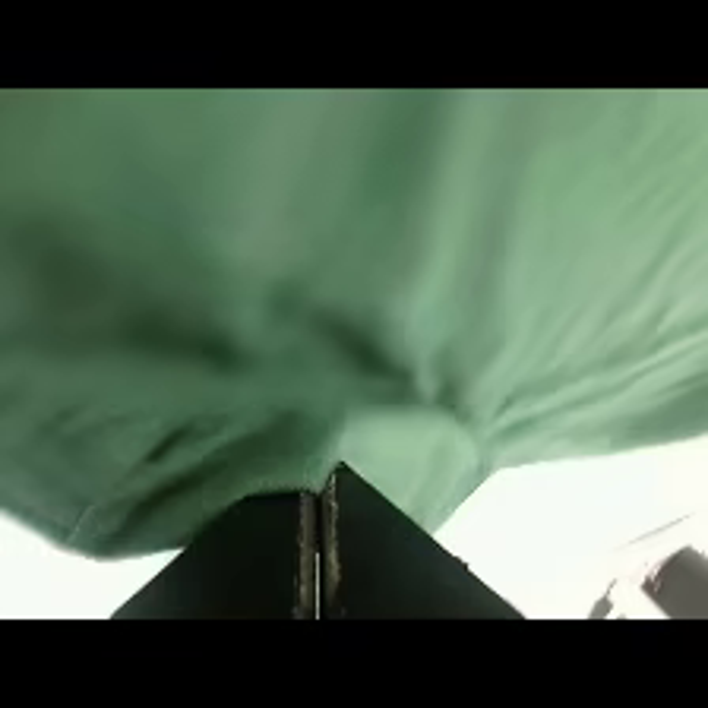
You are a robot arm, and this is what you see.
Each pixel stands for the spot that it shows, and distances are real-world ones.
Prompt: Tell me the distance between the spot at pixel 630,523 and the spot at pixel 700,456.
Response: Around 7.3 cm.

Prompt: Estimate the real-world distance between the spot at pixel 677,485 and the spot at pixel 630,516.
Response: Around 5.4 cm.

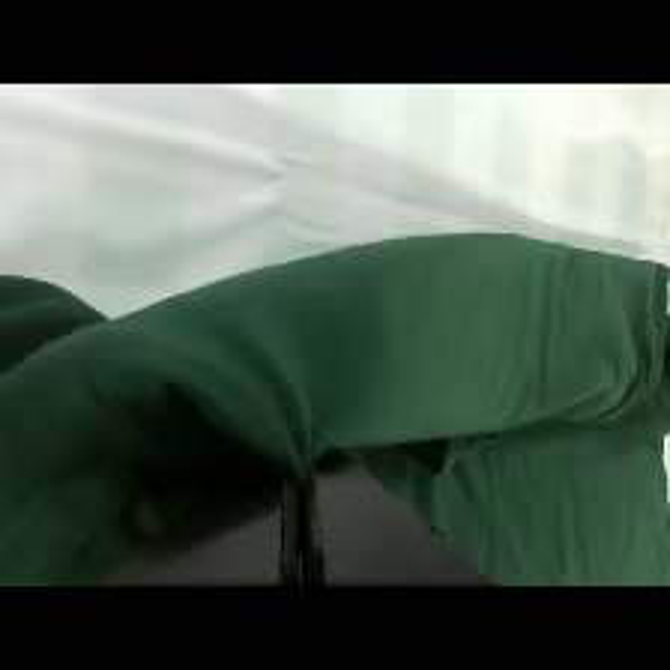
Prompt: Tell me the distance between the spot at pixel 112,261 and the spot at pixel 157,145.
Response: Around 4.7 cm.

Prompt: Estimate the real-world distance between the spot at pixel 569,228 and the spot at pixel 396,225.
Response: Around 16.6 cm.

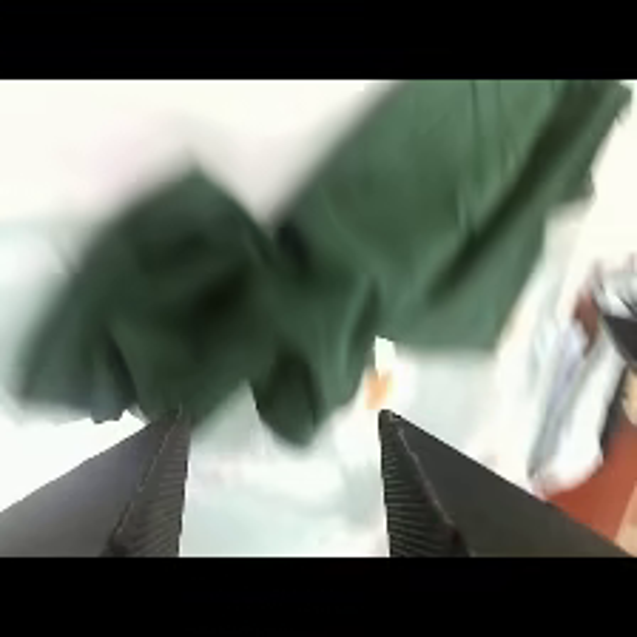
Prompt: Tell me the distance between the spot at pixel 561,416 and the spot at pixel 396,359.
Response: Around 61.7 cm.

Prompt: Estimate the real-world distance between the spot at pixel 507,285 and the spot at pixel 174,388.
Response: Around 42.4 cm.

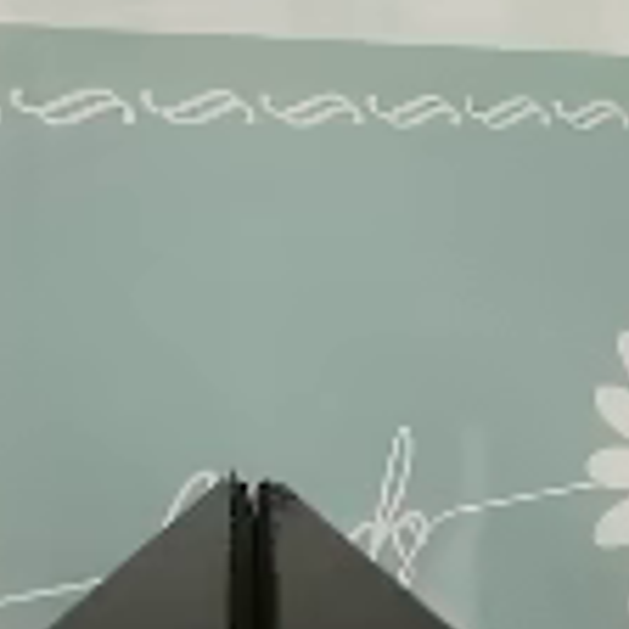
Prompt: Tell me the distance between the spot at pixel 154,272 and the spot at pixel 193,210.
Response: Around 1.9 cm.

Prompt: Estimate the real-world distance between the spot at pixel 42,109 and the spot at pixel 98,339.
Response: Around 5.6 cm.

